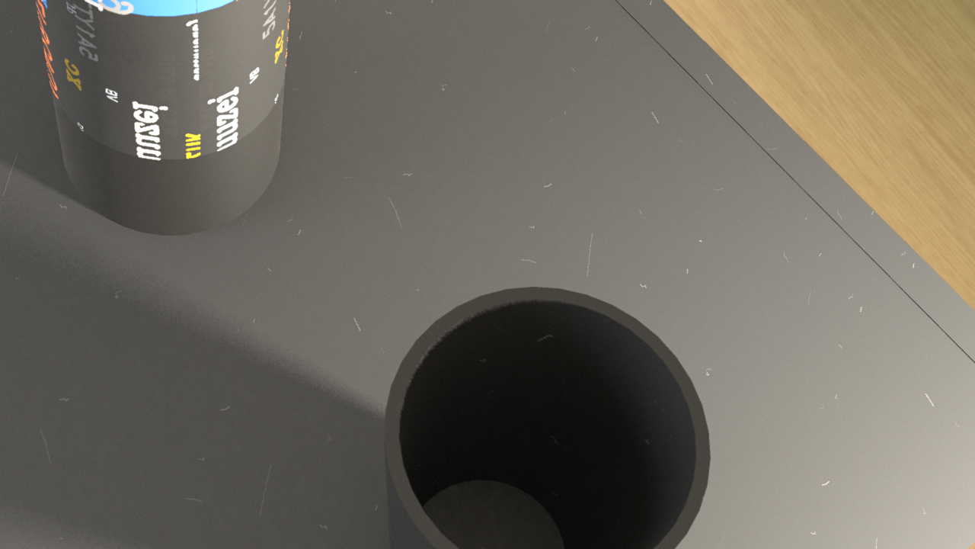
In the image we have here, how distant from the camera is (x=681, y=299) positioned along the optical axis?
0.435 meters

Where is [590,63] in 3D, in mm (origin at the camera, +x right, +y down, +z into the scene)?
(31, -64, 468)

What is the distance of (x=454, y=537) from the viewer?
0.390 m

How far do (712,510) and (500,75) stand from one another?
0.144 m

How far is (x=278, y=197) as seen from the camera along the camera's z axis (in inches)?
16.95

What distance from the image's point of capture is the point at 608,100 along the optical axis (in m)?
0.463

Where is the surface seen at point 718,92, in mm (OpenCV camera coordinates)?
(70, -55, 469)

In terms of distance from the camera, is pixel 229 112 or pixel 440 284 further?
pixel 440 284

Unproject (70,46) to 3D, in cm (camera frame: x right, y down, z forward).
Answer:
(-9.5, -5.2, 35.3)

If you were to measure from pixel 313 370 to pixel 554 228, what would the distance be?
0.268ft

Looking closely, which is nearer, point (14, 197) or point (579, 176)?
point (14, 197)

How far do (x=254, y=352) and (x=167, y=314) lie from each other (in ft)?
0.083

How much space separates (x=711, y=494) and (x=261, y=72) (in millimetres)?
160

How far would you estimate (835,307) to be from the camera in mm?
442

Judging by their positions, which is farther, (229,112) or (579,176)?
(579,176)

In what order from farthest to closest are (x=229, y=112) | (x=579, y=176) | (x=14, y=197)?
1. (x=579, y=176)
2. (x=14, y=197)
3. (x=229, y=112)

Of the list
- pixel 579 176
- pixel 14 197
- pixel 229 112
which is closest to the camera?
pixel 229 112

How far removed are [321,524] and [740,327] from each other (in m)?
0.130

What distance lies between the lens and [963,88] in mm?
1844

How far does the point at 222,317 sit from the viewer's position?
411 mm

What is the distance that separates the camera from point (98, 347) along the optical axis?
402mm

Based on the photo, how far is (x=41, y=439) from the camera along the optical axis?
1.276 feet
